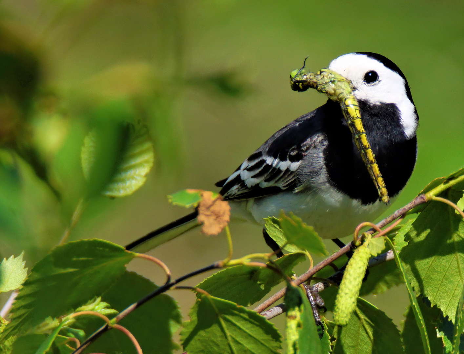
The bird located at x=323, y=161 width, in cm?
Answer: 4.7
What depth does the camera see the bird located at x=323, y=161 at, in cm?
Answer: 26.8
